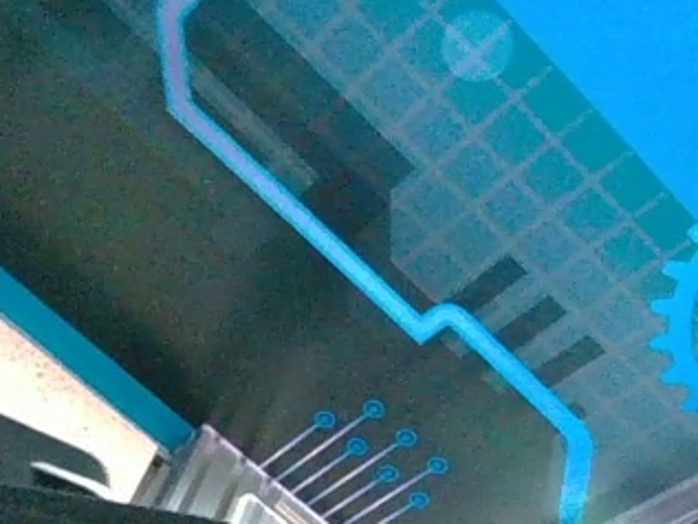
Input: Let me check the distance from the spot at pixel x=481, y=307 to the spot at pixel x=569, y=12. (Unit: inches) Digits only.
Output: 8.3
Input: Which is closer: the spot at pixel x=481, y=307, the spot at pixel x=344, y=514?
Output: spot at pixel x=481, y=307
Input: Between the spot at pixel x=45, y=265 and the spot at pixel x=183, y=1, which is further from where the shot was taken?
Output: spot at pixel x=45, y=265
Input: I need the actual distance from the spot at pixel x=344, y=514 to the spot at pixel x=183, y=1, not the on-screen one. (Unit: inches) Digits only.
Output: 17.5
